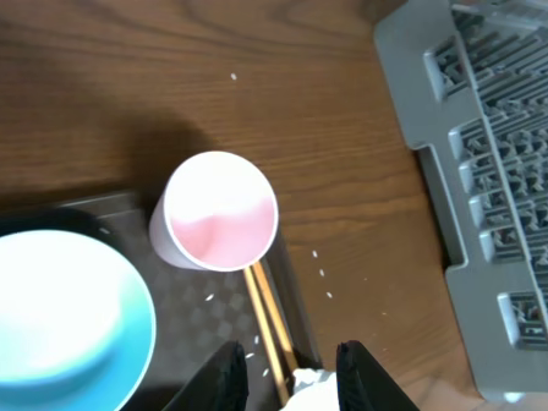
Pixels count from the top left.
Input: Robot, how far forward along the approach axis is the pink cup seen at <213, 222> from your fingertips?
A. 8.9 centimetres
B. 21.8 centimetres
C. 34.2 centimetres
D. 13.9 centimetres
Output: B.
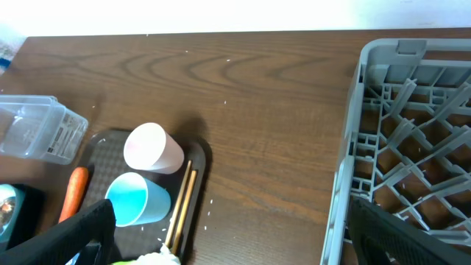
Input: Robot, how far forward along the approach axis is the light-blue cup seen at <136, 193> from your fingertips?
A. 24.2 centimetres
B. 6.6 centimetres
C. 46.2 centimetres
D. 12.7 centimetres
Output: A.
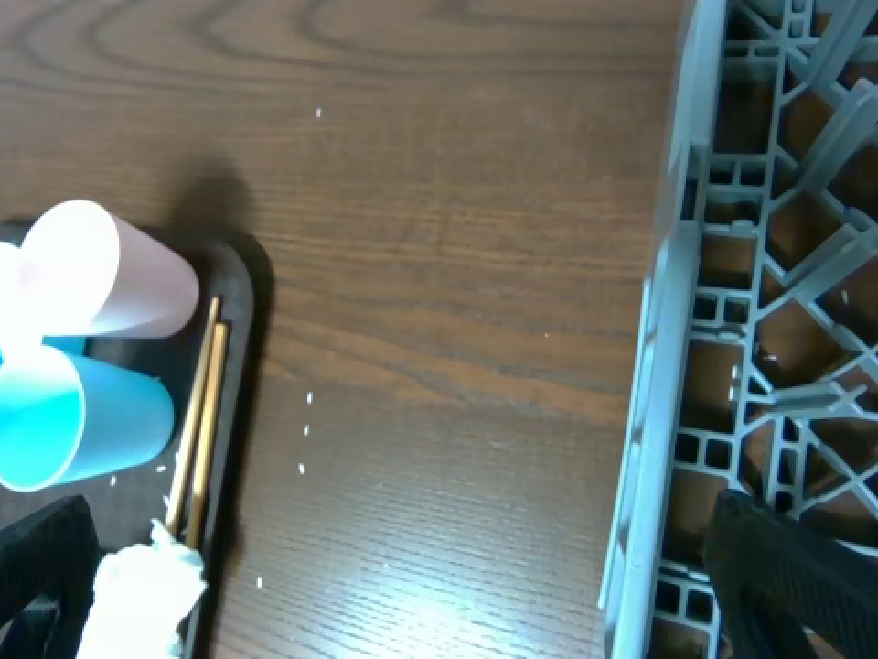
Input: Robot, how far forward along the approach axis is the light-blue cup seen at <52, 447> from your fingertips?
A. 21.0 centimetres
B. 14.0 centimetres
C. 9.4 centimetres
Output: A.
